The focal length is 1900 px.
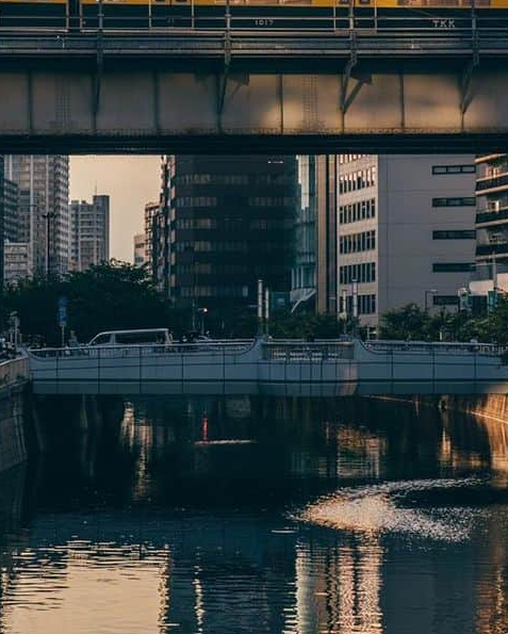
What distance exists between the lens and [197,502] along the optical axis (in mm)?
75559

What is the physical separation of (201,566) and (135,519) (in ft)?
46.0

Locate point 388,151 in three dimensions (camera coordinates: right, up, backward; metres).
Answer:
(4.77, 5.88, -67.68)

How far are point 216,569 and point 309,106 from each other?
1598cm

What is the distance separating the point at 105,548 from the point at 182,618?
1506cm

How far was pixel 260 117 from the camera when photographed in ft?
203

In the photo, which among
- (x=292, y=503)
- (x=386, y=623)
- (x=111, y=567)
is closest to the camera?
(x=386, y=623)

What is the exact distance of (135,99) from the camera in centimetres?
6142

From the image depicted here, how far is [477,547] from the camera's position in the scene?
5875 cm

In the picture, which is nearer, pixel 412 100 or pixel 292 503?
pixel 412 100

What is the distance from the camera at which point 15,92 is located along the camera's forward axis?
60.9m

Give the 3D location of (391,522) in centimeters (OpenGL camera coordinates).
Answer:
(471, -705, -6593)

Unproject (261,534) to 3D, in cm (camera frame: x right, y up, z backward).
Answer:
(24, -724, -6388)

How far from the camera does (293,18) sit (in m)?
64.6

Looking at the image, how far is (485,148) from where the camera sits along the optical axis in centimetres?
6568

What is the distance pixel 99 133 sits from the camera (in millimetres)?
61302

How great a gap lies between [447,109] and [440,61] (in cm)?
169

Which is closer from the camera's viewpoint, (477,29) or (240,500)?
(477,29)

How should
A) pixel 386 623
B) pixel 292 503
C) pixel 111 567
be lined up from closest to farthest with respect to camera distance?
pixel 386 623 → pixel 111 567 → pixel 292 503

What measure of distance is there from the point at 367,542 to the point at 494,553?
15.5 feet

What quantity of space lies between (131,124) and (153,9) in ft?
22.7

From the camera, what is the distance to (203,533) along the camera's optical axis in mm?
64937

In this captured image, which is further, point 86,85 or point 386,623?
point 86,85
